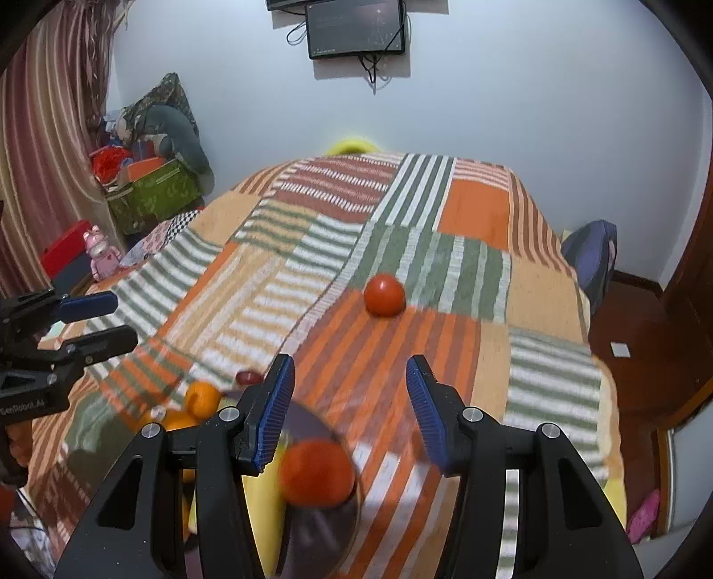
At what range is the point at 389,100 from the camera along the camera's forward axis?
3.091 feet

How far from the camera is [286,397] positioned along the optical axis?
0.322 feet

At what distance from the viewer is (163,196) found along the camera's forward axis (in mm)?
1178

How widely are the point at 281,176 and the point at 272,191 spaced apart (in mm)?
48

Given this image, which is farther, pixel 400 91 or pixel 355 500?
pixel 400 91

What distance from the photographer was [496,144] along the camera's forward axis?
93.2 cm

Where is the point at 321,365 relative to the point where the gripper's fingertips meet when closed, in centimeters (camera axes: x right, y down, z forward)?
(-2.7, 3.0, 12.9)

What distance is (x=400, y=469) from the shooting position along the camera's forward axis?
0.179 m

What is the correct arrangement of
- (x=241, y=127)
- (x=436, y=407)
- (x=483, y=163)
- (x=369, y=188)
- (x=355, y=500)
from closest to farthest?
(x=436, y=407) < (x=355, y=500) < (x=369, y=188) < (x=483, y=163) < (x=241, y=127)

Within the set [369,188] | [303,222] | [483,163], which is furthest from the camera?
[483,163]

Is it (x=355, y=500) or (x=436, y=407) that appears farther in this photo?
(x=355, y=500)

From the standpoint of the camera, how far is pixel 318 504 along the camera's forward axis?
13.2 centimetres

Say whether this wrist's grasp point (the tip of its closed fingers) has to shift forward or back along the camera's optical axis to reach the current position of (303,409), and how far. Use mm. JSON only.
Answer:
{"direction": "forward", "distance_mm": 82}

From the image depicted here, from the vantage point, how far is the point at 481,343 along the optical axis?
0.255 metres

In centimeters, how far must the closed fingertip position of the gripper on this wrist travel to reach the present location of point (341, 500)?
9.4

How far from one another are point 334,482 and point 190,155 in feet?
5.383

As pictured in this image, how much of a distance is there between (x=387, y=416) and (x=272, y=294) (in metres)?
0.205

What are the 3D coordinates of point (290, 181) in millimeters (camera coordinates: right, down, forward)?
(-106, -210, 468)

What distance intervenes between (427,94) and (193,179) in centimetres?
134.8

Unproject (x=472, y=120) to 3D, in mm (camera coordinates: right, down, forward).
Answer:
(517, -732, 894)

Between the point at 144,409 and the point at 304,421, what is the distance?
19.1 cm

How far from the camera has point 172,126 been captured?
1054 millimetres

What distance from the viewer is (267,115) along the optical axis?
109.7cm

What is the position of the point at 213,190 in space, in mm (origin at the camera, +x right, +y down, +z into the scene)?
(-836, -649, 1479)

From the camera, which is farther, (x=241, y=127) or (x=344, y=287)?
(x=241, y=127)

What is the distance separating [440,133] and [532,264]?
3.041 feet

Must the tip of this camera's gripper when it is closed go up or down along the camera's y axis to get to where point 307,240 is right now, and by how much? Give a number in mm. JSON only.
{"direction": "up", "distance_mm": 119}
